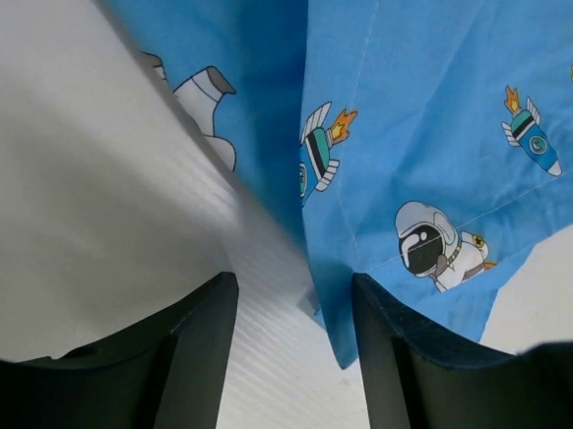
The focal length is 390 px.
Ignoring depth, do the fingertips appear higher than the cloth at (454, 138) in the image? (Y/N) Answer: N.
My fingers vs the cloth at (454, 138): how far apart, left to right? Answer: Right: 3.0 inches.
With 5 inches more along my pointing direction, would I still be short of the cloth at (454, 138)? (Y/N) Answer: N.
